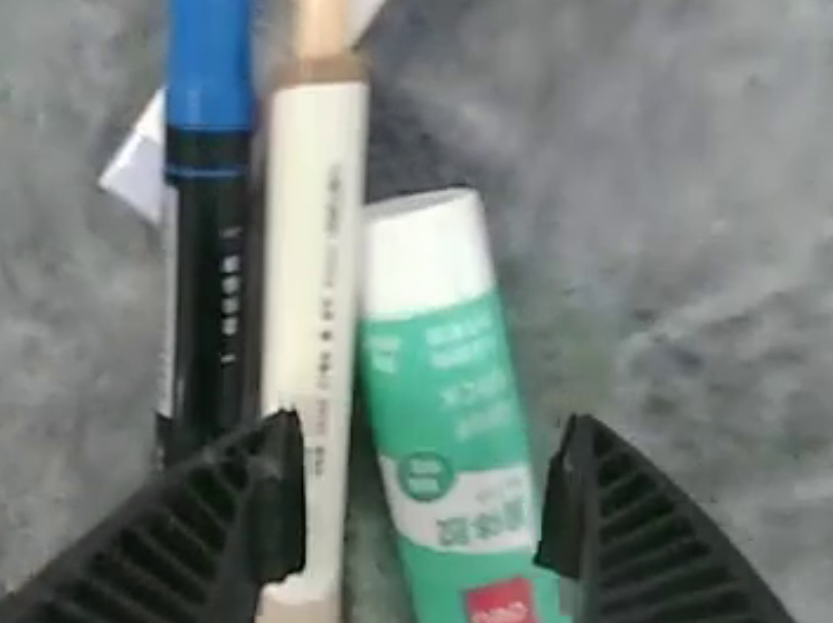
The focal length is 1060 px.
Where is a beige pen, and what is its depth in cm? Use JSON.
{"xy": [316, 106], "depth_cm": 12.6}
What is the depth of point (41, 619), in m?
0.095
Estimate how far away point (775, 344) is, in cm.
14.8
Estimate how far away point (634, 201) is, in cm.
14.5
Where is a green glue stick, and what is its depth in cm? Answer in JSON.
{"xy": [431, 346], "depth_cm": 13.1}
